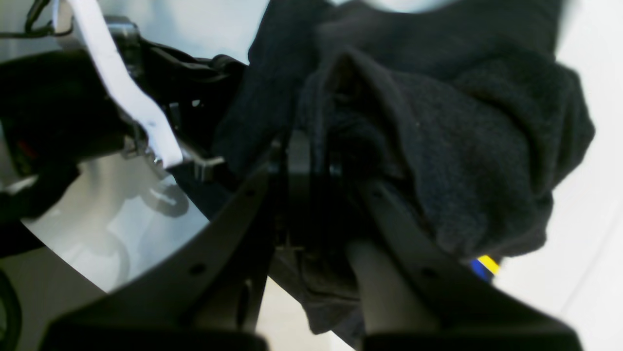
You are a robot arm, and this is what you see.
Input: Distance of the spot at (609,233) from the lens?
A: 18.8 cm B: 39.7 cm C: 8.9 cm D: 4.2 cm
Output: A
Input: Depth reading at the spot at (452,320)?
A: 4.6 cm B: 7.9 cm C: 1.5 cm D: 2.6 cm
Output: A
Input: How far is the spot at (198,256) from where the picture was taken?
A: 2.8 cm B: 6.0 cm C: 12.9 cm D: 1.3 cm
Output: B
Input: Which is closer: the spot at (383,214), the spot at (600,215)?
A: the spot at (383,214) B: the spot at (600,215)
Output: A
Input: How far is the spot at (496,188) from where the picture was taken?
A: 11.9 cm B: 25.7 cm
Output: A
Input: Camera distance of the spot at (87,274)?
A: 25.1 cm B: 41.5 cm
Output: A
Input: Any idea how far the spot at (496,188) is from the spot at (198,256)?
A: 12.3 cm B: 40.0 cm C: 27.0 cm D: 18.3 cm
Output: A
